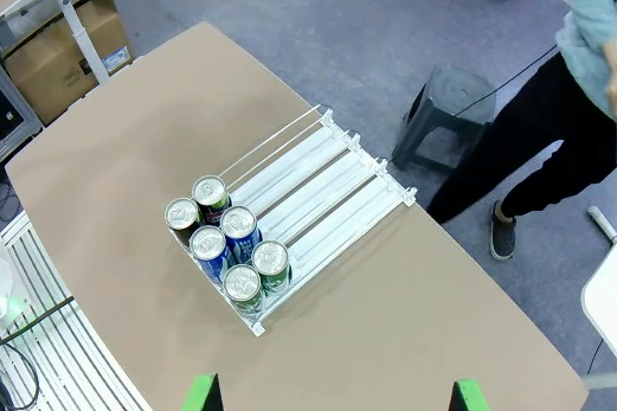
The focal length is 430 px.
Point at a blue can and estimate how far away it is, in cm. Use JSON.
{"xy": [238, 222], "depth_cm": 59.8}
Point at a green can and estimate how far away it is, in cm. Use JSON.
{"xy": [270, 258], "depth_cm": 58.6}
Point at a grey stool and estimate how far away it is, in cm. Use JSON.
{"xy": [451, 89], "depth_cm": 144.8}
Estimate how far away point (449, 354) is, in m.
0.70
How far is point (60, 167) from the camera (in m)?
0.76
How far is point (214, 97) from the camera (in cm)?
82.4
